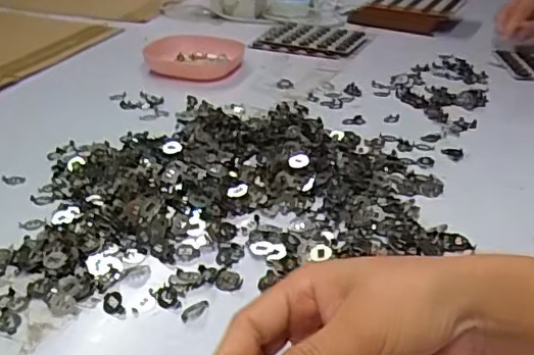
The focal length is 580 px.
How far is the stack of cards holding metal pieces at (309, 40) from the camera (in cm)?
93.3
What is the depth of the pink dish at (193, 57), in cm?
84.1
